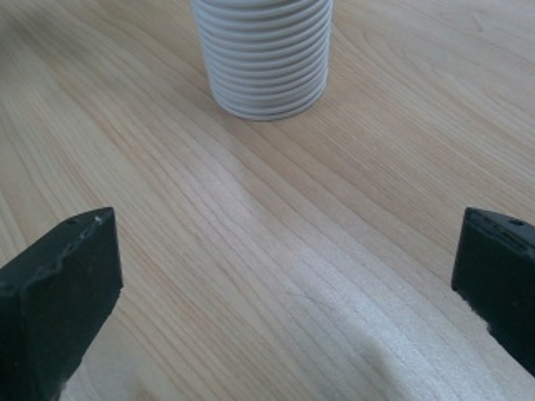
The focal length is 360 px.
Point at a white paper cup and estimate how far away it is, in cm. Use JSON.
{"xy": [264, 37], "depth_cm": 16.6}
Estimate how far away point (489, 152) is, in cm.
18.3
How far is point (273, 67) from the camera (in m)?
0.181
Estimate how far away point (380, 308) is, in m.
0.149
